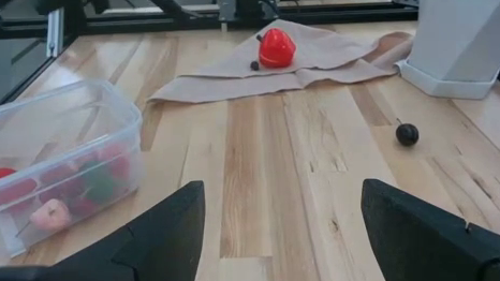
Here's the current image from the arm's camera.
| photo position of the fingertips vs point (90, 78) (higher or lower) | lower |
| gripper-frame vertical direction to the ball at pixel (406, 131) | down |
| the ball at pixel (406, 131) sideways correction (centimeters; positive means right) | 17 |
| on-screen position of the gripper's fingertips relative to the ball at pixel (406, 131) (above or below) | below |
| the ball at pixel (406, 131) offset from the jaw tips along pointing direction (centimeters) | 27 |
